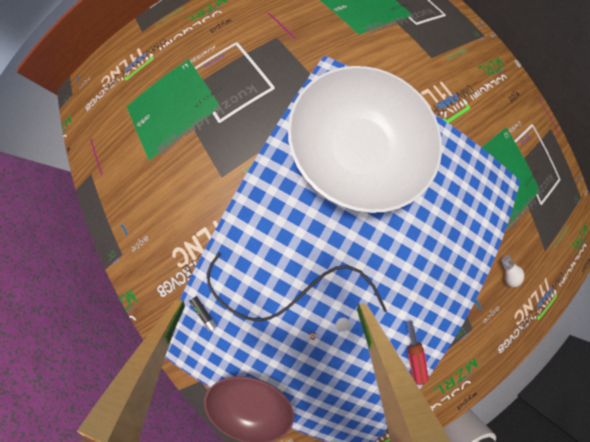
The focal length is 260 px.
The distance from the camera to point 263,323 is 32.5 centimetres.
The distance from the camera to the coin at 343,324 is 31.7 centimetres.
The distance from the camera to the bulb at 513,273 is 28.6 centimetres.
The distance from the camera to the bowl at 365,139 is 32.7 centimetres.
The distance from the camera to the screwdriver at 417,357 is 29.0 centimetres.
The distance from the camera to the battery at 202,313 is 31.6 centimetres.
